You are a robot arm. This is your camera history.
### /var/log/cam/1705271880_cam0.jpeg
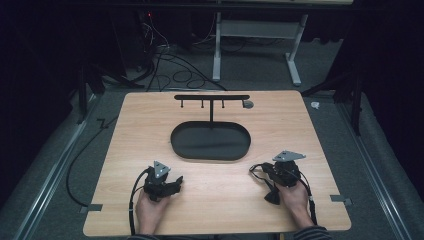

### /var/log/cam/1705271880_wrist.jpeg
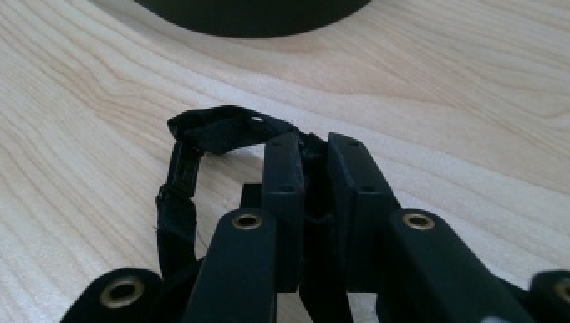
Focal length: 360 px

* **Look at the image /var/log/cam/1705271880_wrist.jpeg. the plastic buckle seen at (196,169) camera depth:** 12 cm
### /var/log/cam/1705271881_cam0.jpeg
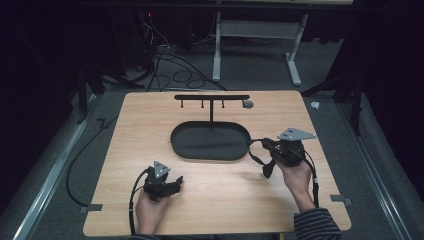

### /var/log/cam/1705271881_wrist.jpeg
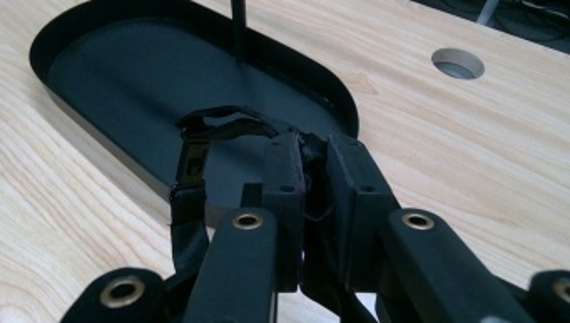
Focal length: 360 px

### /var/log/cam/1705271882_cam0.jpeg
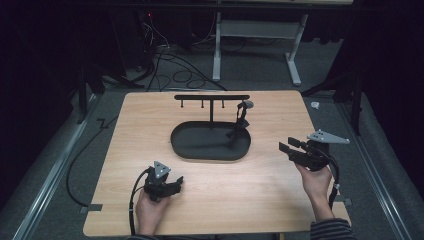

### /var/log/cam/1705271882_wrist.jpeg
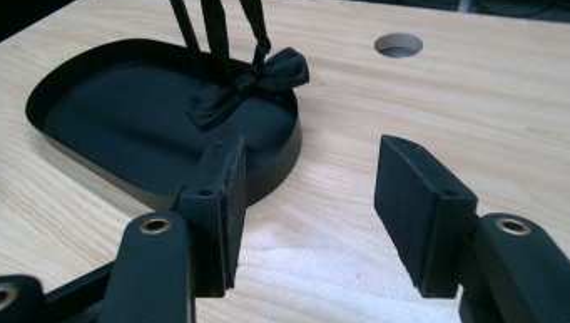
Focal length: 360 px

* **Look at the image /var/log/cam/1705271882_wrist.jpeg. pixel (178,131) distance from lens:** 33 cm
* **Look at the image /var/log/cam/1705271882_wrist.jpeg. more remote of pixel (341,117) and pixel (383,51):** pixel (383,51)
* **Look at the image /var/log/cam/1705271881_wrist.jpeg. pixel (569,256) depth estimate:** 23 cm
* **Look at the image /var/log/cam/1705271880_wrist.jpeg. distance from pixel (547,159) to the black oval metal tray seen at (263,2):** 12 cm
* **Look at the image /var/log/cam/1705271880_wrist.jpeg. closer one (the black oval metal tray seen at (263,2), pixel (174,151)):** pixel (174,151)
